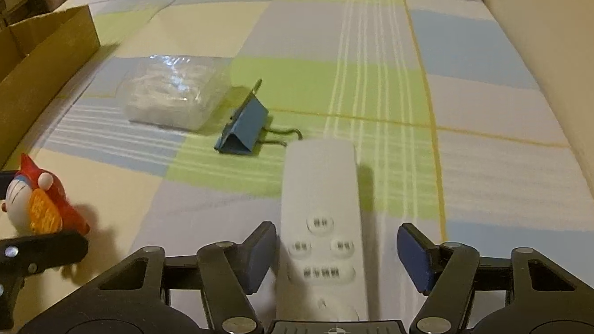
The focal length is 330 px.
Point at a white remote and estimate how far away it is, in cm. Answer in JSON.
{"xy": [320, 268], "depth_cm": 12.5}
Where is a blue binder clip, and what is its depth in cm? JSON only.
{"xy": [242, 132], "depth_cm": 20.6}
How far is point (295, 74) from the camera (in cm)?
27.3
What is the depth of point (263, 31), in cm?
33.1
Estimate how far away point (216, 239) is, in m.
0.166
